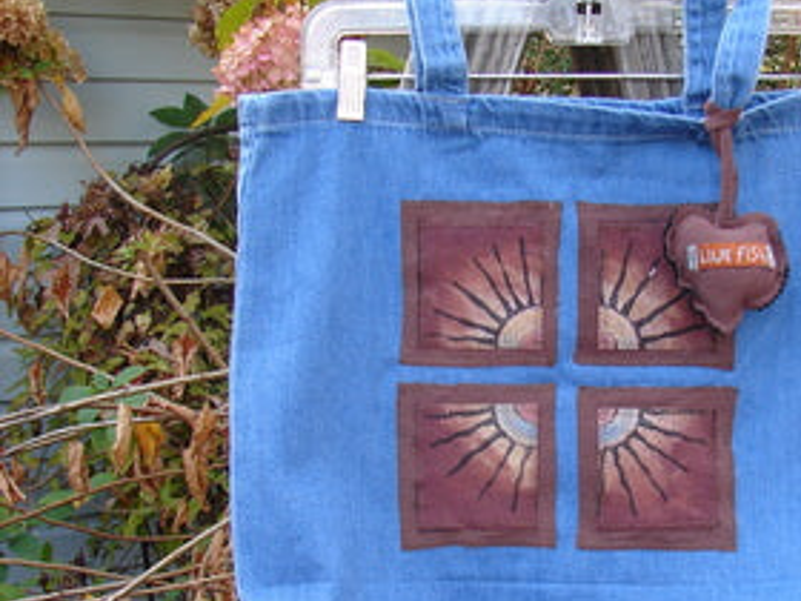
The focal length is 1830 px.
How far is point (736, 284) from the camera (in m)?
1.15
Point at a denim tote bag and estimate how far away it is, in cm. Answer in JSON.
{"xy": [559, 356], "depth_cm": 118.5}
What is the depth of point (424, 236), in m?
1.16
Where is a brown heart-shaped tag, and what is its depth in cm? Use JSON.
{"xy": [728, 261], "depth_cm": 114.3}
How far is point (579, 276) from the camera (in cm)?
118.1
